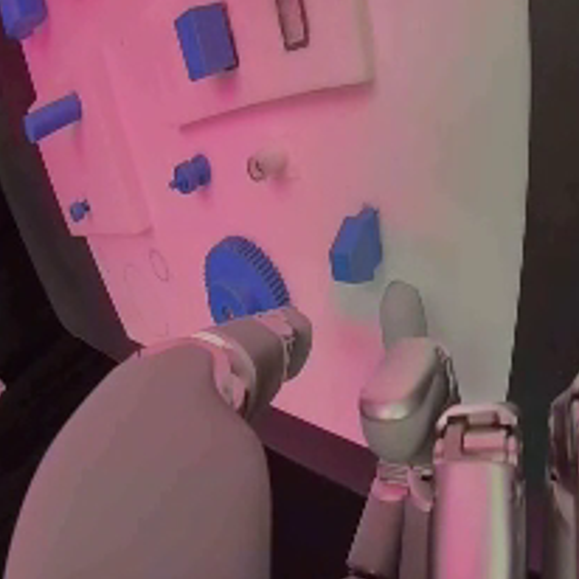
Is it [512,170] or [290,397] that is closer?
[512,170]

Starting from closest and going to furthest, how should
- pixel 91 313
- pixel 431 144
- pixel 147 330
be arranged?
pixel 431 144, pixel 147 330, pixel 91 313

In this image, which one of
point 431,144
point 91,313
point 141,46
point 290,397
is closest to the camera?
point 431,144

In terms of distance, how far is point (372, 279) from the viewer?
157 mm

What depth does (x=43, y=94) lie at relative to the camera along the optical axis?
10.73 inches

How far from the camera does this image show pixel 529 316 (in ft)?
0.424

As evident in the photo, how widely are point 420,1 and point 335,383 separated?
0.553ft

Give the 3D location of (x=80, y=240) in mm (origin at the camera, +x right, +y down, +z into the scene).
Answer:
(-224, -48, 387)

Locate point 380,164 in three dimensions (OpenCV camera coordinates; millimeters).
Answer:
(34, -39, 145)

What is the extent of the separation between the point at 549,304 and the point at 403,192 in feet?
0.214

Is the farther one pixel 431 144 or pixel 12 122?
pixel 12 122

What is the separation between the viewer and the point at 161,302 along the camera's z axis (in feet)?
1.049

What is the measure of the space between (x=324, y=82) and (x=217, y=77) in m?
0.056

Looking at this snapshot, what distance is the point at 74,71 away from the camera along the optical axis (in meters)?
0.234

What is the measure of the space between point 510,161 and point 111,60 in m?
0.226

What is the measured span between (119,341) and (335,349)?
1.080ft

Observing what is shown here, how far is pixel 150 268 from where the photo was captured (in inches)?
11.98

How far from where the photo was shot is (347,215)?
0.166m

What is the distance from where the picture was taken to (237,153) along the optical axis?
7.52 inches

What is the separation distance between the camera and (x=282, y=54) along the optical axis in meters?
0.142

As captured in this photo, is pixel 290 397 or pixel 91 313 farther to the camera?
pixel 91 313

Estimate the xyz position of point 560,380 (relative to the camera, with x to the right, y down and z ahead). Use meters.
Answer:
(0.110, 0.026, 0.130)
